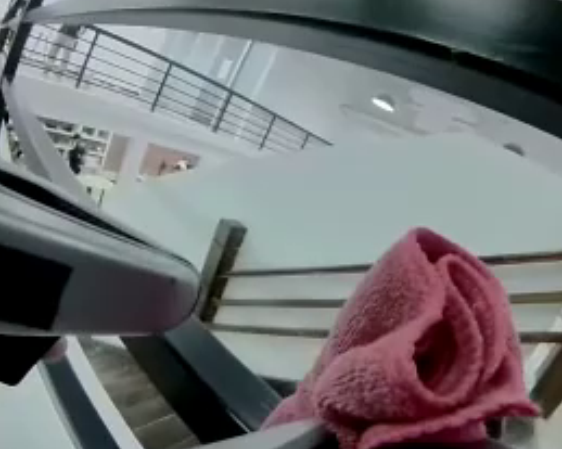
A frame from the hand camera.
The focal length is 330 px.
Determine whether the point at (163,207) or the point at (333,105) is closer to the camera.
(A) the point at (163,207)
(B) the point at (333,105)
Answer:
A
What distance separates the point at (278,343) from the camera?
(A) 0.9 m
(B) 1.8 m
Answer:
B
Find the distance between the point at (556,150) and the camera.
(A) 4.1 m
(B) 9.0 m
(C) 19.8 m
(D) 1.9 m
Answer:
A
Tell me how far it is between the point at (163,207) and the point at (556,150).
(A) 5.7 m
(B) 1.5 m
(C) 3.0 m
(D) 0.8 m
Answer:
A
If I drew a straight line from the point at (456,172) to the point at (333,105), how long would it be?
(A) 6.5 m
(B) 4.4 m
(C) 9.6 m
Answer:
A
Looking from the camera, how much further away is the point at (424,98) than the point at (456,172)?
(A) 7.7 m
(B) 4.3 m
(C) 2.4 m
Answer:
B
